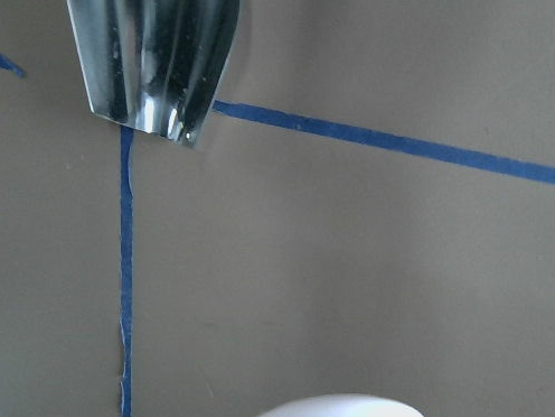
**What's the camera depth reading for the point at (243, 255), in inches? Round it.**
14 inches

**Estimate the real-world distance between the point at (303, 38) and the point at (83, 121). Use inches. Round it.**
6 inches

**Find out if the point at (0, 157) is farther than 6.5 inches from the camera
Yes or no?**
Yes

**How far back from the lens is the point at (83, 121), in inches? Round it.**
14 inches

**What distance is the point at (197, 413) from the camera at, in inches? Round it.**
17 inches

